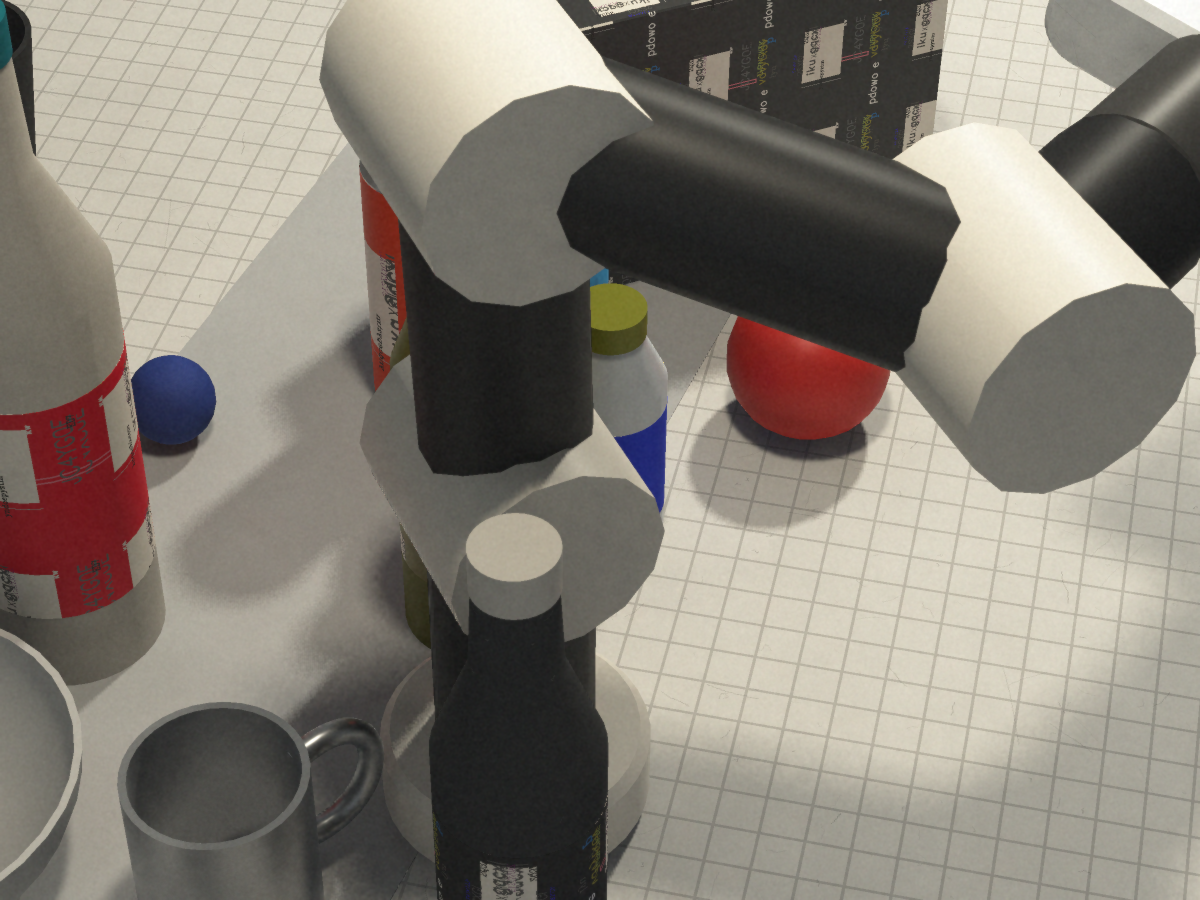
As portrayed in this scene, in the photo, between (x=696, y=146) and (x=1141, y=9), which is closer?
(x=696, y=146)

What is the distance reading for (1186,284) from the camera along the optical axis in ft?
4.208

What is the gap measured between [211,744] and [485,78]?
31.7 cm

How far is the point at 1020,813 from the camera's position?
104.3 centimetres

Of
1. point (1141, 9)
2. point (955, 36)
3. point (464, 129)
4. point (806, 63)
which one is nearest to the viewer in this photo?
point (464, 129)

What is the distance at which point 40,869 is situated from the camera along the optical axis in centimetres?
96.9

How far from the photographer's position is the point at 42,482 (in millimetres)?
1011

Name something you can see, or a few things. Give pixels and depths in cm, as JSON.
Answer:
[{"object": "mug", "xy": [233, 796], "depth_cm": 100.6}, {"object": "bottle", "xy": [518, 736], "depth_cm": 85.4}]

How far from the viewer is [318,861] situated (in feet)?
3.217

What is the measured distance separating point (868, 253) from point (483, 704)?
192 millimetres

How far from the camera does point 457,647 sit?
0.963 metres

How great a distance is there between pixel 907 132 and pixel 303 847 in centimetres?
51.4

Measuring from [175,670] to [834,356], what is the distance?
1.023ft

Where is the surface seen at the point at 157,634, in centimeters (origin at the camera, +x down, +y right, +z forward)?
(7.7, -18.4, 110.7)

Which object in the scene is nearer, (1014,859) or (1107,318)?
(1107,318)

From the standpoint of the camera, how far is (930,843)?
40.64 inches

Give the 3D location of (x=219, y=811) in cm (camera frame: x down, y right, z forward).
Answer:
(13.7, -14.5, 101.1)

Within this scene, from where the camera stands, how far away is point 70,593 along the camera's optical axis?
1.053 m
